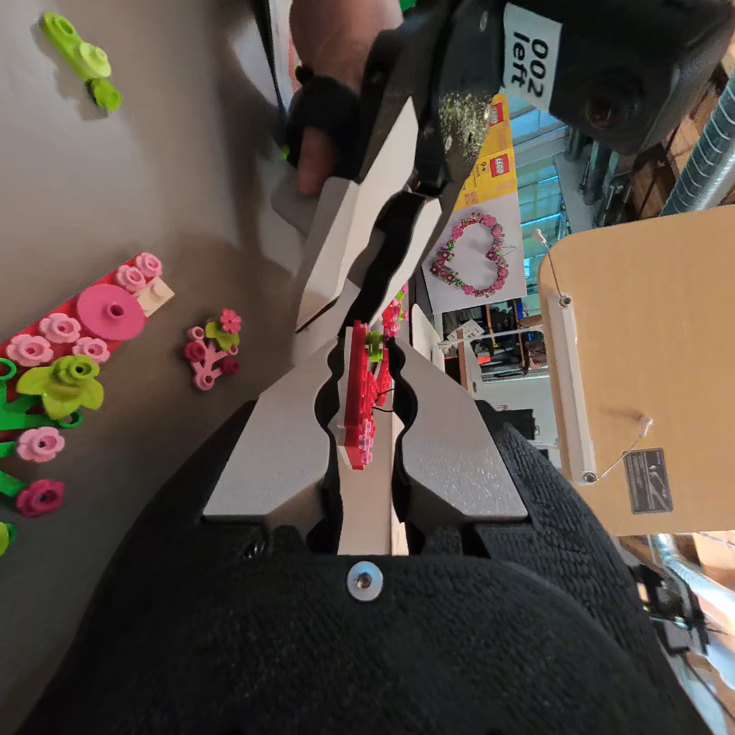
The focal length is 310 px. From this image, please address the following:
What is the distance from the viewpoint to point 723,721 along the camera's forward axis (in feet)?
12.668

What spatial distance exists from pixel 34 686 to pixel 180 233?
0.445ft

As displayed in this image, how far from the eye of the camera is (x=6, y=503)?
0.070 meters

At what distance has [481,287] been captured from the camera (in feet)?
1.519

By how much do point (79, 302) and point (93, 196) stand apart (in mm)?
39

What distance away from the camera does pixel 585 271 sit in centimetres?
34.3

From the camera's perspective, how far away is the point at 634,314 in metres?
0.337

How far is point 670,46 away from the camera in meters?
0.098

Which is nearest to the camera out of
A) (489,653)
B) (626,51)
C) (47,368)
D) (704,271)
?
(489,653)

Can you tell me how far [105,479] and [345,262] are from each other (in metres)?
0.111

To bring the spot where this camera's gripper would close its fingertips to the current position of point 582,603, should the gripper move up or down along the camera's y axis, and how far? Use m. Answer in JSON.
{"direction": "down", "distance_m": 0.052}

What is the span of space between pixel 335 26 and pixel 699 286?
418mm

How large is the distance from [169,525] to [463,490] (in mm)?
62

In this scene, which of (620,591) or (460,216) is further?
(460,216)

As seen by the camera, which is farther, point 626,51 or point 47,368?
point 626,51

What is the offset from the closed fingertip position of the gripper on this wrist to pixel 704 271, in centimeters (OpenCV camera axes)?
(35.7, -8.8, 17.3)

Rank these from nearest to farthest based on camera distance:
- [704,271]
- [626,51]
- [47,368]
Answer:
1. [47,368]
2. [626,51]
3. [704,271]

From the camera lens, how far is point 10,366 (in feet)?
0.220

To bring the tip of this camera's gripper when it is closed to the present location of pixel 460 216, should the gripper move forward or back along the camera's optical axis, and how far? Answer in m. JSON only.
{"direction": "forward", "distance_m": 0.271}

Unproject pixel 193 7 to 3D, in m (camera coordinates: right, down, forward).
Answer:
(-0.079, -0.163, 0.139)

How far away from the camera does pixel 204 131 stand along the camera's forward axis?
13.7 centimetres

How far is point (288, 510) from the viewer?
0.216 ft

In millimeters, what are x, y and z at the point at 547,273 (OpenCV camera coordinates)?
(204, -106, 349)

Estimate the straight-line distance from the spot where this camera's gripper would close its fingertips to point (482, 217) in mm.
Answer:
359

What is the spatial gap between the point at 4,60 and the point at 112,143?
0.025 meters

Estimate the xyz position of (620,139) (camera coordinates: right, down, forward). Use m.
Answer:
(0.105, -0.095, 0.128)

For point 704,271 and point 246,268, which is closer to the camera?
point 246,268
